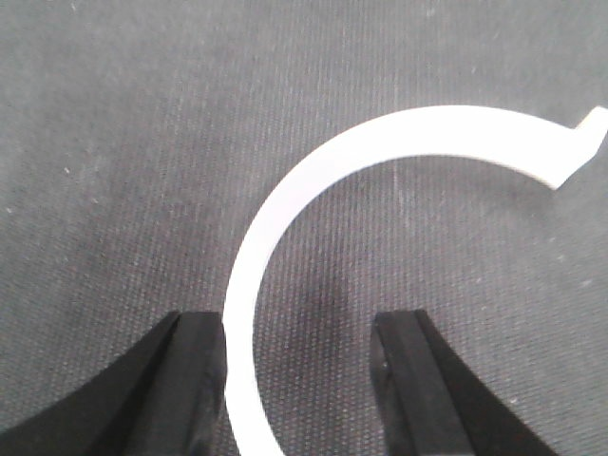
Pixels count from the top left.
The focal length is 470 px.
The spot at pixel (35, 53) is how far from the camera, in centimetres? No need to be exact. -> about 22 centimetres
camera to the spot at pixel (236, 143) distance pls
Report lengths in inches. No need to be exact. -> about 8 inches
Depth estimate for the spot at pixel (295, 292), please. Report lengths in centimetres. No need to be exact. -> about 17 centimetres
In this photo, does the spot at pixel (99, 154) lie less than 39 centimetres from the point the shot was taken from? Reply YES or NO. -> YES
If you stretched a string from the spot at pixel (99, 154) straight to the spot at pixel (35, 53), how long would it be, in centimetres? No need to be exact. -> about 6 centimetres
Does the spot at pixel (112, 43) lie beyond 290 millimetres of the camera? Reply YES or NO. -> NO
